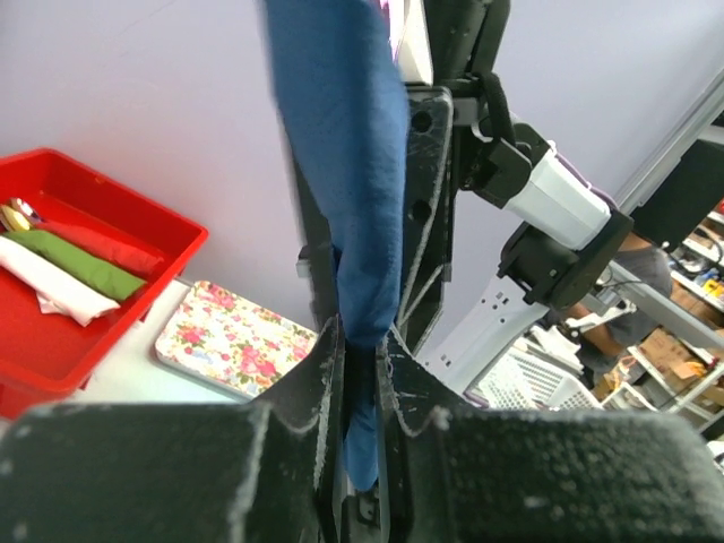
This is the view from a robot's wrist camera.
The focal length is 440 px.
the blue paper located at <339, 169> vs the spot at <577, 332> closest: The blue paper located at <339, 169>.
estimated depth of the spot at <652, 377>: 3704 millimetres.
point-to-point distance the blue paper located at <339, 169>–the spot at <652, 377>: 4433 millimetres.
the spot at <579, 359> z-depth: 1539 millimetres.
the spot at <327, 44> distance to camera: 88 millimetres.
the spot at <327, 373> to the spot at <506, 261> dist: 463 millimetres.
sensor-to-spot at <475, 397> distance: 970 millimetres.
